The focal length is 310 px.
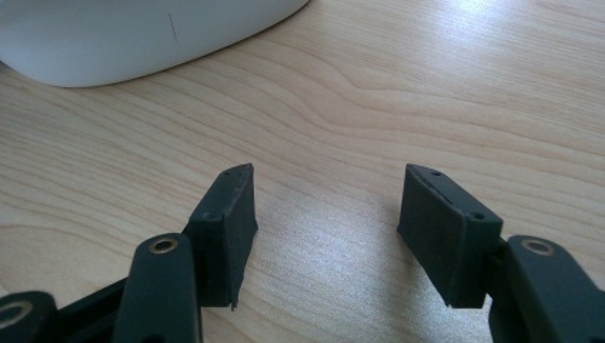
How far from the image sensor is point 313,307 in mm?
95

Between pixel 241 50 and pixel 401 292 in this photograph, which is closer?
pixel 401 292

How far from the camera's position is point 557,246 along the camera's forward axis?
6.1cm

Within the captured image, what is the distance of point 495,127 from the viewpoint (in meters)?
0.131

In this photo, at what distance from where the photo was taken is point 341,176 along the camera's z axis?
4.70 inches

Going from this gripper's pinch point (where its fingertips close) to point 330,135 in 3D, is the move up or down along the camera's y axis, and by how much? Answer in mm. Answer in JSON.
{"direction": "up", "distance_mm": 22}

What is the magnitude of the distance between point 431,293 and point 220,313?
0.066 metres

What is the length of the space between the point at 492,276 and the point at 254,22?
0.144 m

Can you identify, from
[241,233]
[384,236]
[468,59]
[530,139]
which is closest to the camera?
[241,233]

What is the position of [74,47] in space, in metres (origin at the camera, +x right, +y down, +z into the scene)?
(-0.090, -0.049, 0.122)

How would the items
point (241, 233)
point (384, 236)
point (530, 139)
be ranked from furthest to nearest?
1. point (530, 139)
2. point (384, 236)
3. point (241, 233)

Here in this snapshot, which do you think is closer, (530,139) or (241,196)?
(241,196)

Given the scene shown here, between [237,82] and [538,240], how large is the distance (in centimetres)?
12.7

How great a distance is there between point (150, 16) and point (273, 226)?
0.096m

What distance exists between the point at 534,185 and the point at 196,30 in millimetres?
153

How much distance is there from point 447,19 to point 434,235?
144 mm

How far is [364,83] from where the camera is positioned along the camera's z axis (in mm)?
144

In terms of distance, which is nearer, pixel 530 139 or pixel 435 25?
pixel 530 139

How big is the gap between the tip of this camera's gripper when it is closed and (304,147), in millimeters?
22

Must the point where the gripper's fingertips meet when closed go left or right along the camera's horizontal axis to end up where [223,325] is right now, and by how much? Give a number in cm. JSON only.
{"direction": "left", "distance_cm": 3.2}

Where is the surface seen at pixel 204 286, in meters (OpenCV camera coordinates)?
(-0.022, 0.026, 0.069)

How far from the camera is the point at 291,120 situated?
5.25 inches

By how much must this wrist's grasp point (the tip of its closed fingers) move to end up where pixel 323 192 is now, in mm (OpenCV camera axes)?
(-1, 1, 4)

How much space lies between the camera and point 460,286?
68 millimetres

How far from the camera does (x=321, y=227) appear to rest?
109 millimetres

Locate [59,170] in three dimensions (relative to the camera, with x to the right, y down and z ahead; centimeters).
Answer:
(-9.6, 0.0, 12.1)

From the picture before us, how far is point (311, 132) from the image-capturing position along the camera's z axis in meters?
0.130
